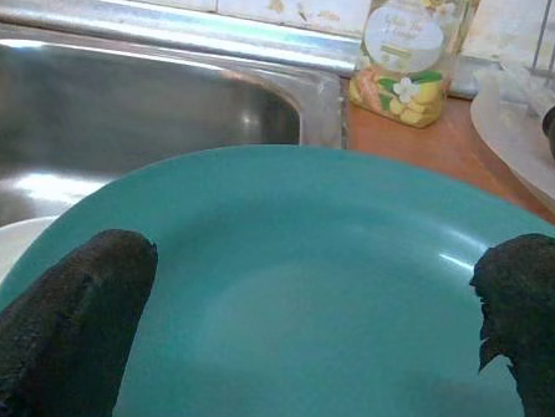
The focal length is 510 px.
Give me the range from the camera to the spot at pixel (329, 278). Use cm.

approx. 20.3 cm

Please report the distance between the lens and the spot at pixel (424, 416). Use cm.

approx. 16.3 cm

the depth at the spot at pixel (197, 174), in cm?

approx. 20.4 cm

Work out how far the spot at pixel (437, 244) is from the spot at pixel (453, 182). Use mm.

approx. 37 mm

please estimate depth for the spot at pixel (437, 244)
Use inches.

approx. 8.8 in

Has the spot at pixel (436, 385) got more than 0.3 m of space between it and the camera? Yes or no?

no

